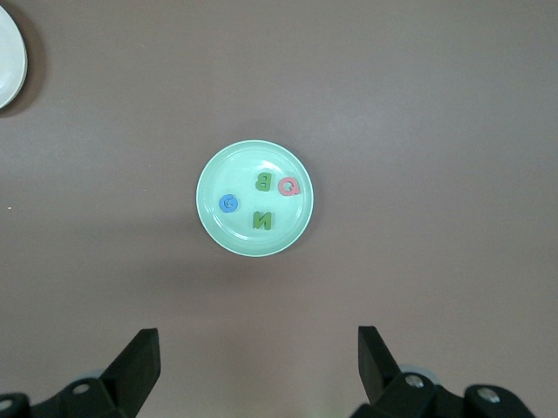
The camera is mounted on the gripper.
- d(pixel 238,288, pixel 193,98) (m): 0.344
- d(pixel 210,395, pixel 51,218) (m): 0.447
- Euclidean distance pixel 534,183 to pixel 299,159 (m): 0.408
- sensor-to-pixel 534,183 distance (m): 0.578
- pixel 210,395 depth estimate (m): 0.647
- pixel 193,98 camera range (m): 0.575
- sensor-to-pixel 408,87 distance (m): 0.563
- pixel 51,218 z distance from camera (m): 0.608
